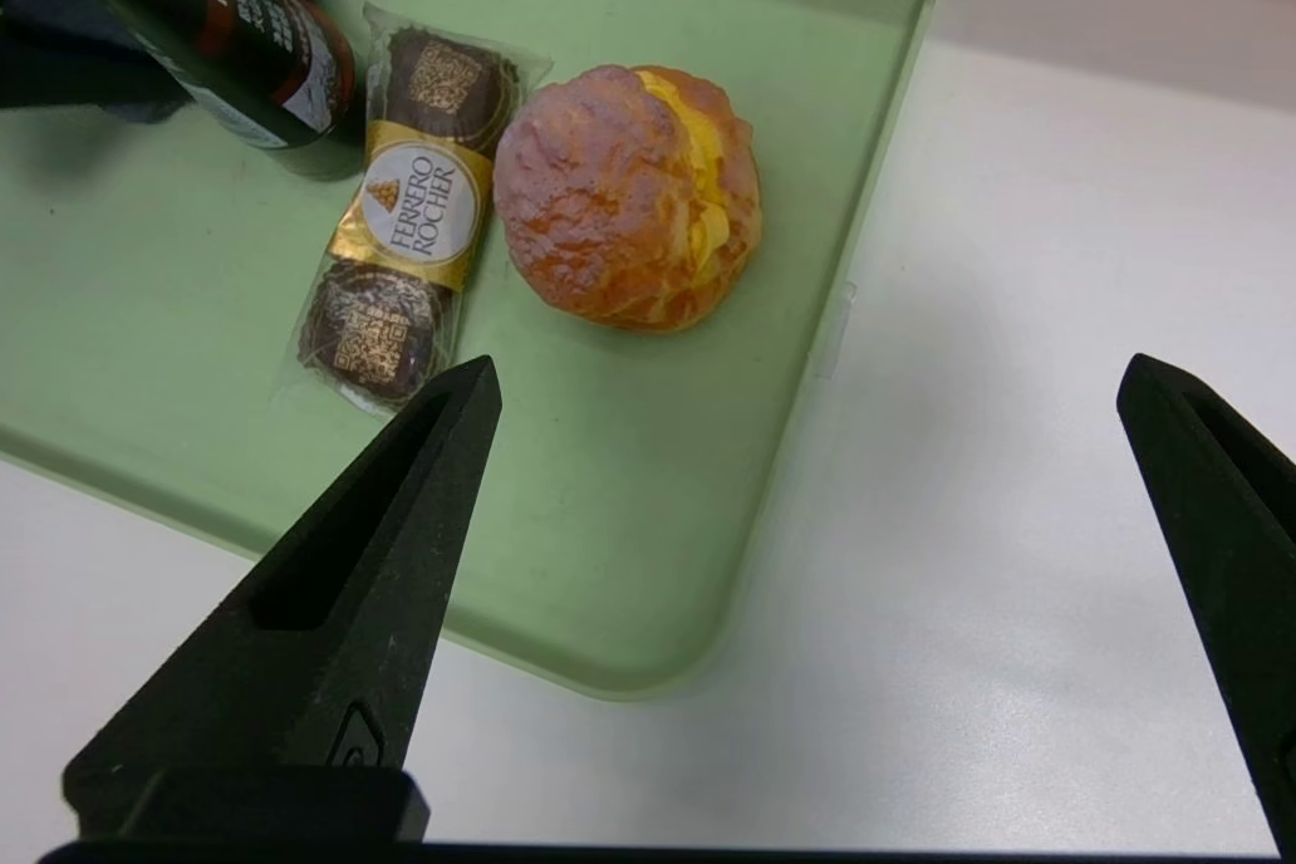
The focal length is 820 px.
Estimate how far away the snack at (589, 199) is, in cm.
22.4
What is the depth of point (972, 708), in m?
0.230
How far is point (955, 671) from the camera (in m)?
0.232
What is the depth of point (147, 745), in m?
0.063
